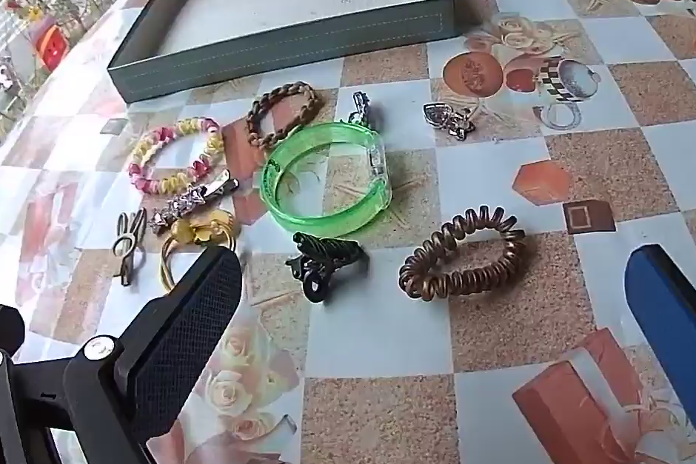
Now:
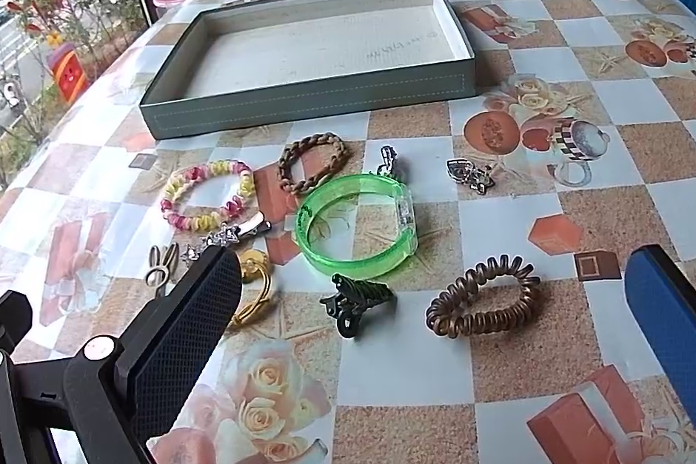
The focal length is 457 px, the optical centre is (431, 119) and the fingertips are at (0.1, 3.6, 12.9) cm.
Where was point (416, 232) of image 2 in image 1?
[389, 182]
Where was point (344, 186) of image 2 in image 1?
[315, 137]
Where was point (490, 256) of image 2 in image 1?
[468, 208]
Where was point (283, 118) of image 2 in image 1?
[253, 70]
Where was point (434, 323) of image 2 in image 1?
[407, 284]
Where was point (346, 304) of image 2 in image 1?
[312, 265]
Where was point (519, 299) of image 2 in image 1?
[502, 255]
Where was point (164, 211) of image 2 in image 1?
[131, 176]
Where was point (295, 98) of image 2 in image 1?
[265, 48]
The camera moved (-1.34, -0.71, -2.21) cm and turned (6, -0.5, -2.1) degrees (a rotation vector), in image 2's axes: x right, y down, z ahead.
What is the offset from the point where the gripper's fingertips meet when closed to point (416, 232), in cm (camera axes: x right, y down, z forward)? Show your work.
Match in image 1: (389, 182)
Lens distortion: small
Corrected for the turn = (389, 182) rotated by (-6, 0.5, 2.1) degrees = (389, 230)
Parallax in x = 389 - 416 = -27 px
Pixels from centre = 389 - 431 = -42 px
Depth = (focal length * move right - pixels from centre * move ahead) / parallax = (457 * (-1.34) - (-42) * (-2.21)) / (-27) = (-612.38 - 92.82) / (-27) = -705.2 / (-27) = 26.1 cm
Right of the camera = (x - centre x) * depth / focal length = (416 - 431) * 26.1 / 457 = -0.9 cm
Down from the camera = (y - centre y) * depth / focal length = (232 - 119) * 26.1 / 457 = 6.5 cm
Offset = (right, down, depth) - fingertips = (-0.9, 6.5, 26.1) - (0.1, 3.6, 12.9) = (-1.0, 2.9, 13.2) cm
Between the fingers? no
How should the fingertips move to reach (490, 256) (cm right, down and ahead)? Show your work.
Match in image 1: (468, 208)
Lens distortion: too large to triangulate
Depth ~ 24.9 cm
Right of the camera ~ 3.3 cm
Down from the camera ~ 7.7 cm
Offset = (right, down, depth) - fingertips = (3.3, 7.7, 24.9) - (0.1, 3.6, 12.9) = (3.2, 4.1, 12.0) cm
Between the fingers? no
